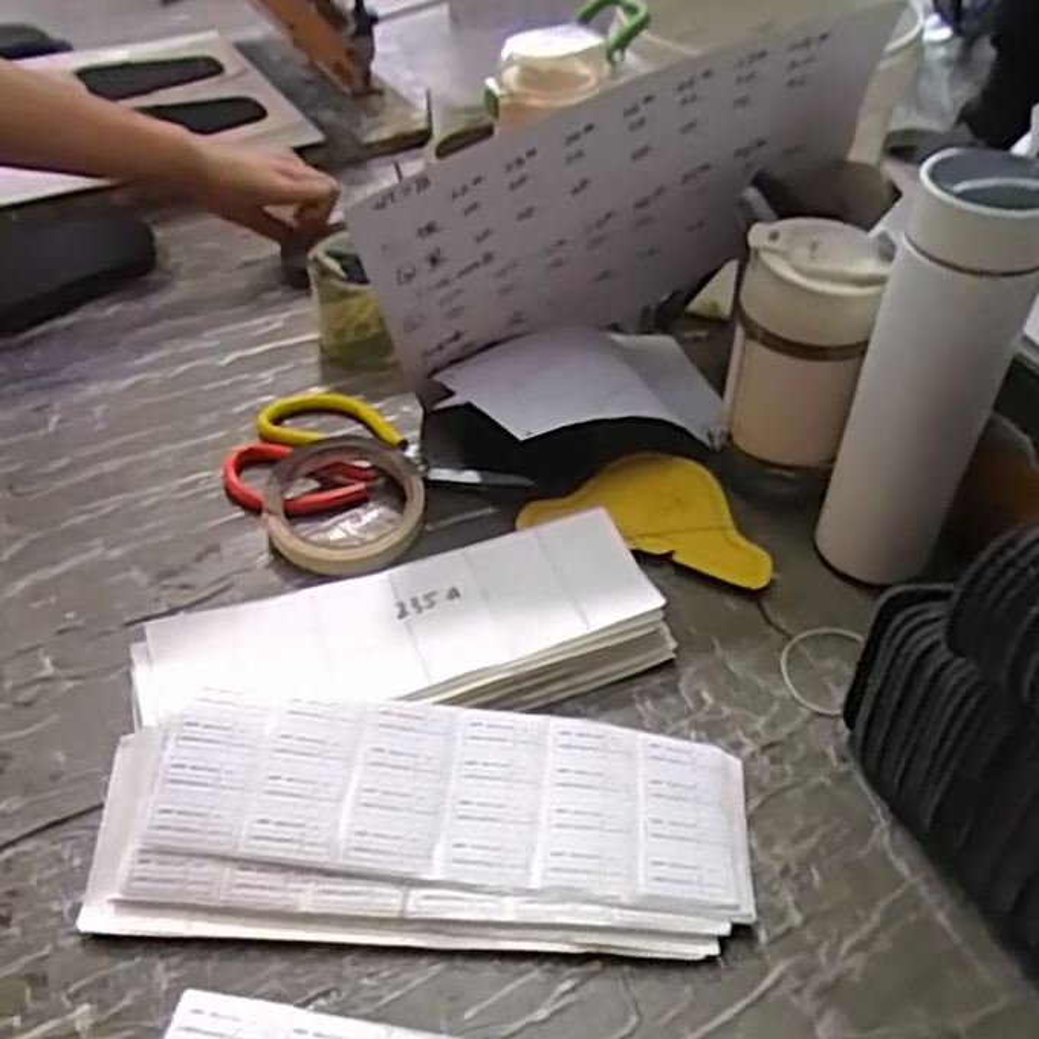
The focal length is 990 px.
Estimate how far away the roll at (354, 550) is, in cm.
58.3
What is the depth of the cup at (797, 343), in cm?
56.7
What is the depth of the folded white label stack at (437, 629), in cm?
50.7
